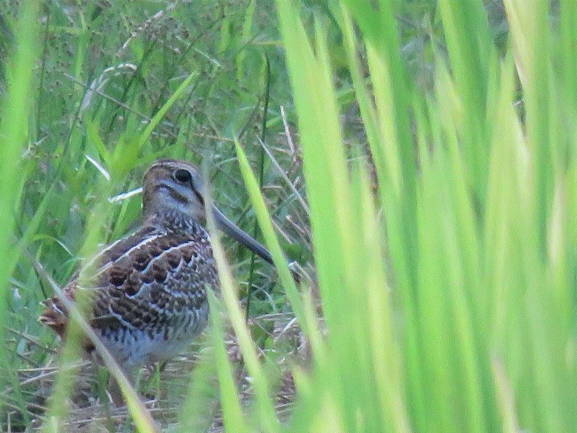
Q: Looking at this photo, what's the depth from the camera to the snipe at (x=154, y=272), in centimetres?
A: Roughly 126.8 cm.
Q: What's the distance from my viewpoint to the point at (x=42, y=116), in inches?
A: Looks like 55.1 in.
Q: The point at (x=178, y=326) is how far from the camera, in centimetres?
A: It's roughly 126.4 cm from the lens.
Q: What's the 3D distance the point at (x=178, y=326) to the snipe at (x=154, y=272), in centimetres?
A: Roughly 3.9 cm.
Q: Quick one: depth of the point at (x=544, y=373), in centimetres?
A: The camera is 69.8 cm from the point at (x=544, y=373).
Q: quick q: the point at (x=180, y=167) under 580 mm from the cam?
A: No.
